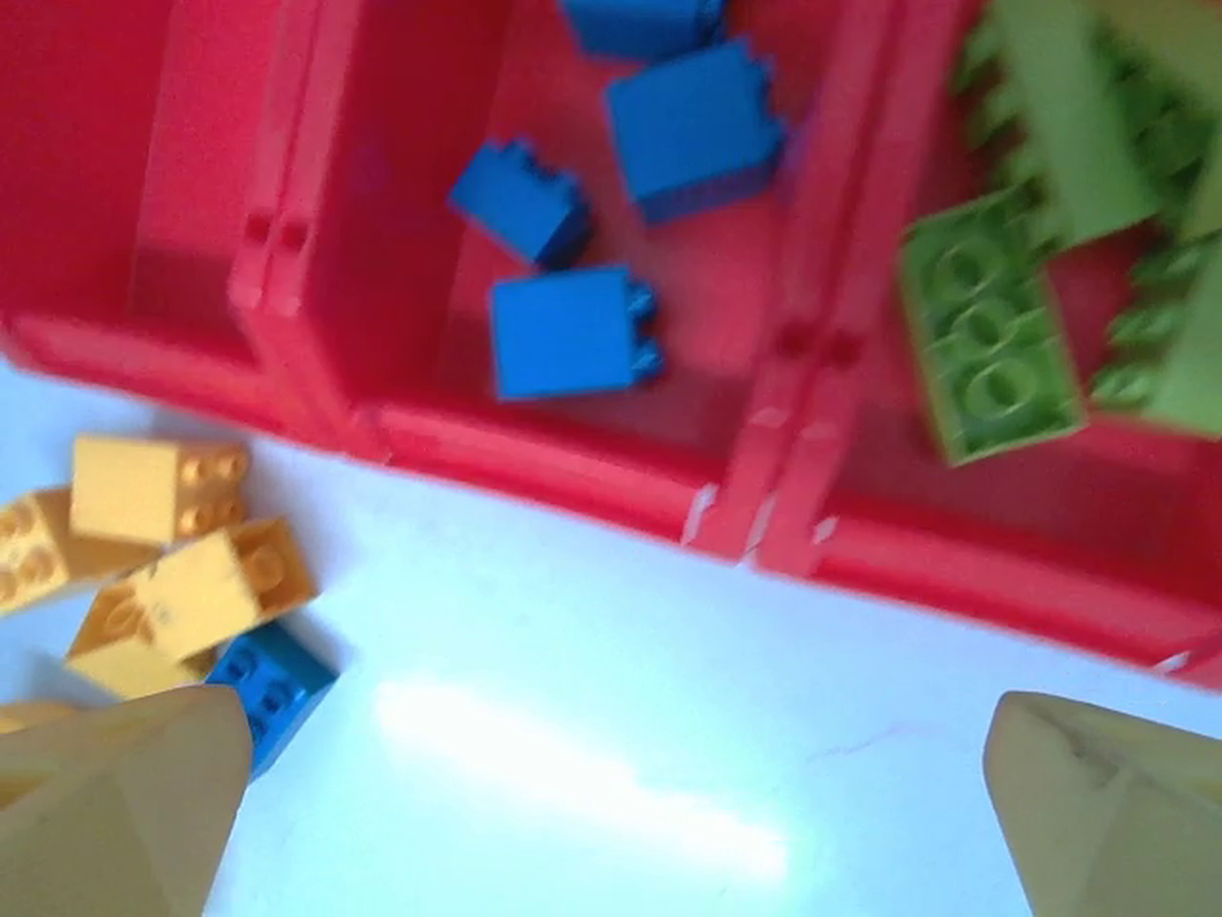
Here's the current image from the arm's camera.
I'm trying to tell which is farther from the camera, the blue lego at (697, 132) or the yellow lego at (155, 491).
the yellow lego
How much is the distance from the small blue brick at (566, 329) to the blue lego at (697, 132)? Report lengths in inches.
2.4 in
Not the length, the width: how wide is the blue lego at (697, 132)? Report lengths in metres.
0.041 m
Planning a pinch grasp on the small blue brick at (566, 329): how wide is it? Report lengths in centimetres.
4.1 cm
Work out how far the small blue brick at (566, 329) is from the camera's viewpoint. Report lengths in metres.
0.205 m
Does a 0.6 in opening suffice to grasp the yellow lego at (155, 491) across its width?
no
